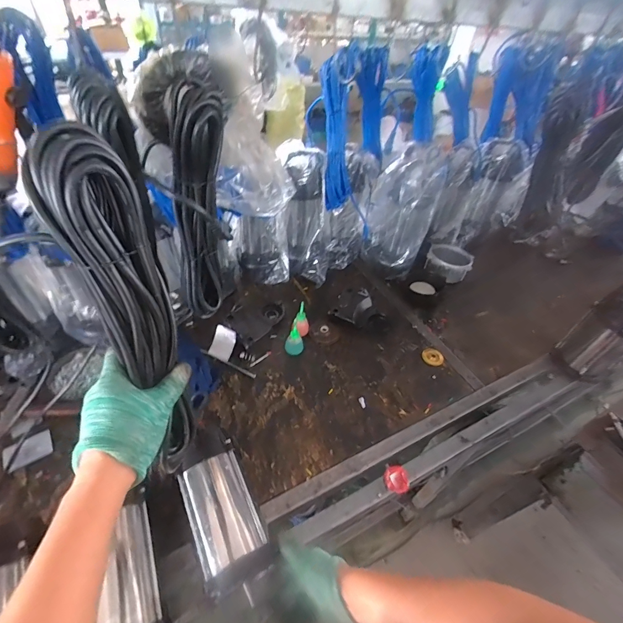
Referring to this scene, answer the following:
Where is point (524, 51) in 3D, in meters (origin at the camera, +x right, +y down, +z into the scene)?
(0.687, -0.839, 1.088)

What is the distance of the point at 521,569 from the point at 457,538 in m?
0.240

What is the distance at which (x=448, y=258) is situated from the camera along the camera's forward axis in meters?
1.216

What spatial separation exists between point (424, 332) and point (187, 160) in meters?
0.820

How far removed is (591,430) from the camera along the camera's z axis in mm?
828

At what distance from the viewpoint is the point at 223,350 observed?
92.7 centimetres

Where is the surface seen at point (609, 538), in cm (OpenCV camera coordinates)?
(70.3, 53.5, 79.7)

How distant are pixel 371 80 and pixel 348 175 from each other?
0.792ft

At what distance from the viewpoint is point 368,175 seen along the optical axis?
1.083 meters

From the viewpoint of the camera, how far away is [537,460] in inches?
64.18

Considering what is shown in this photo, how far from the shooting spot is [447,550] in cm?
133.3

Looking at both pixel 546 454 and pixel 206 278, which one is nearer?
pixel 206 278

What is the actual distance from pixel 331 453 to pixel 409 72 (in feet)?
3.611

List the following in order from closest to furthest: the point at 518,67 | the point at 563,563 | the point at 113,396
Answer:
the point at 113,396 → the point at 518,67 → the point at 563,563

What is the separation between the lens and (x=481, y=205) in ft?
4.298

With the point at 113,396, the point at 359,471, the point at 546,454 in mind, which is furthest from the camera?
the point at 546,454

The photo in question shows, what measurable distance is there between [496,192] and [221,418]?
1248 mm

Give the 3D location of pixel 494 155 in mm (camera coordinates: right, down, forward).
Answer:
(672, -573, 1241)

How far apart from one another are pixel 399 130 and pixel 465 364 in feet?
2.545

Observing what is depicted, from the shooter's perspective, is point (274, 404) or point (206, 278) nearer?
point (206, 278)

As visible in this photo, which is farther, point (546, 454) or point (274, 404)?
point (546, 454)

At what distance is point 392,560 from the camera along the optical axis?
1.376 meters

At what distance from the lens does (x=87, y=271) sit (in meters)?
0.290
